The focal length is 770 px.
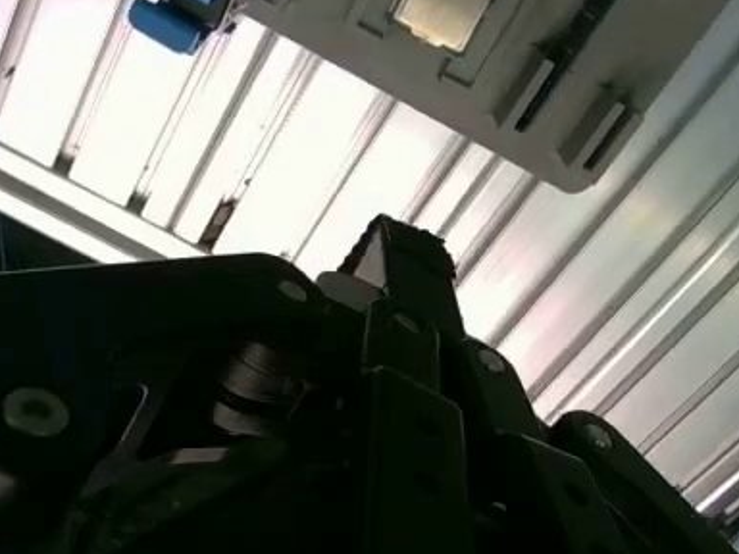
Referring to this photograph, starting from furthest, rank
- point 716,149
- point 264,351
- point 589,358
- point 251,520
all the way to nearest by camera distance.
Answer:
point 589,358, point 716,149, point 264,351, point 251,520

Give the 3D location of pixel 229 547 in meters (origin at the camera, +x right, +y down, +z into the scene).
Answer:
(-0.014, 0.027, 0.074)

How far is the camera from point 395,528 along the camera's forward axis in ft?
0.252

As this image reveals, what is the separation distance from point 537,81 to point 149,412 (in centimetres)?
26.1

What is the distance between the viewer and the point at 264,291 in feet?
0.370

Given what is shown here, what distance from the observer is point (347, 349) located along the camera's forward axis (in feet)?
0.396

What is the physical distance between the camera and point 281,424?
0.113 m

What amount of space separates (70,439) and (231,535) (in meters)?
0.019

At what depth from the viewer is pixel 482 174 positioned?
37.3 cm

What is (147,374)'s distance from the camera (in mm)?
96

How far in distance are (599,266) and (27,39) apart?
0.297m

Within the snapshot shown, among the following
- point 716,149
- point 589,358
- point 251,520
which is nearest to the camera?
point 251,520

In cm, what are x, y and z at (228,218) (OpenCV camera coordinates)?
(-7.2, -3.0, 39.0)

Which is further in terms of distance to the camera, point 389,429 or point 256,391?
point 256,391

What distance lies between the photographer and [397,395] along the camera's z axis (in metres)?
0.099

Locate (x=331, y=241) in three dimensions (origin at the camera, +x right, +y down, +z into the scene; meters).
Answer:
(-0.019, -0.018, 0.393)

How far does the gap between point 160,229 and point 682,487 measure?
346mm

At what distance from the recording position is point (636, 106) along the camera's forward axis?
34.7 cm

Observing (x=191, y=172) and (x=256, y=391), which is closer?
(x=256, y=391)

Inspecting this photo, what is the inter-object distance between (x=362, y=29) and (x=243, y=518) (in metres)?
0.278

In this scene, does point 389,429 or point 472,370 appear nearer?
point 389,429

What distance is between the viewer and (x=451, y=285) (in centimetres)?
15.8

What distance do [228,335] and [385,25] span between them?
0.250m
